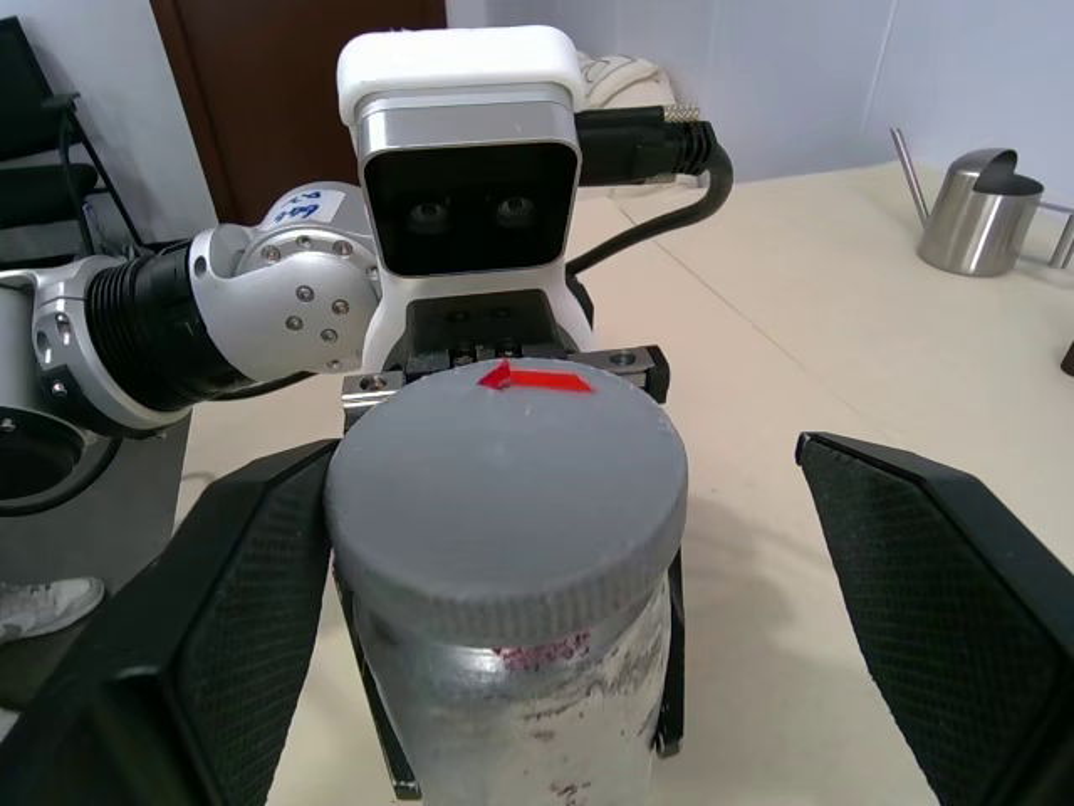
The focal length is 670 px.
the grey lid at (500, 516) camera range: 8 cm
the grey lid at (500, 516) physical width: 5 cm
the red strip at (505, 376) depth (from camera): 11 cm
